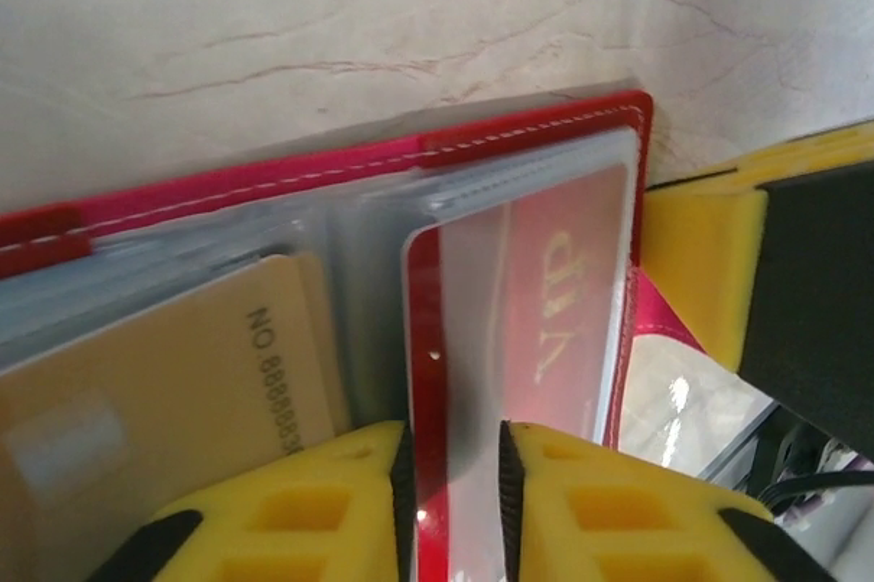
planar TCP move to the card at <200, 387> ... 31 mm to the left / 27 mm up
